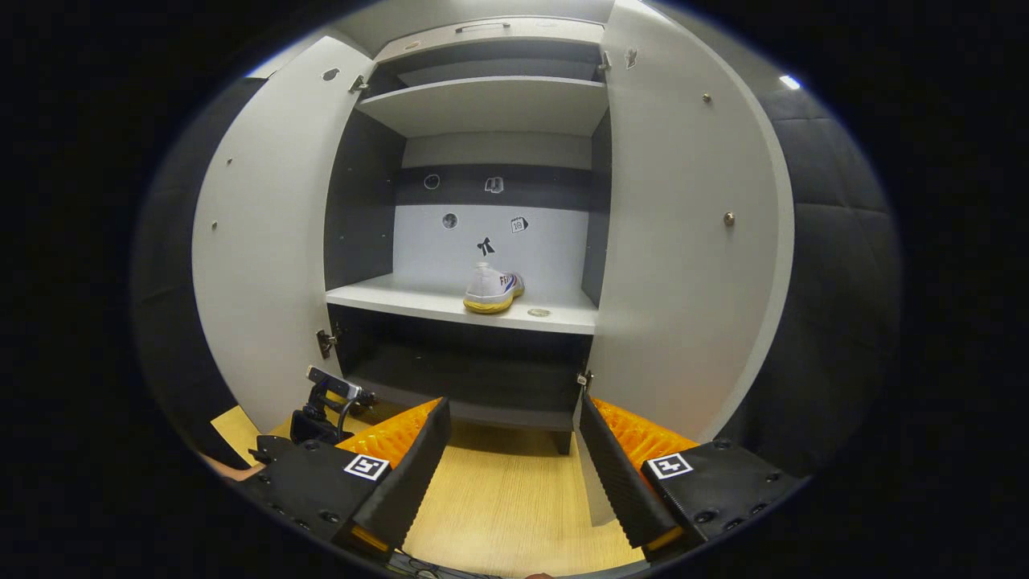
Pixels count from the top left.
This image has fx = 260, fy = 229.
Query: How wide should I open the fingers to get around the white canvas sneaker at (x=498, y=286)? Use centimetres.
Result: 6.4 centimetres.
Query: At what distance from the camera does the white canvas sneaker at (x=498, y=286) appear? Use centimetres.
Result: 34.7 centimetres.
